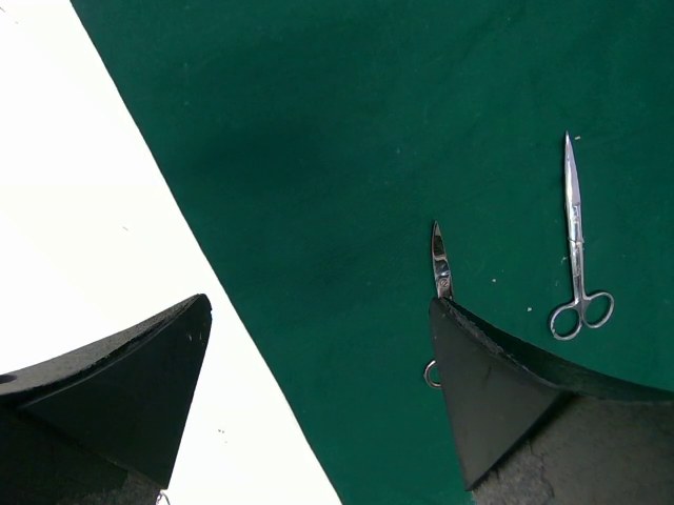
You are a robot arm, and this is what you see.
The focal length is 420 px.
Between the scissors located at (581, 300) and the dark green cloth drape, the end effector is closest to the dark green cloth drape.
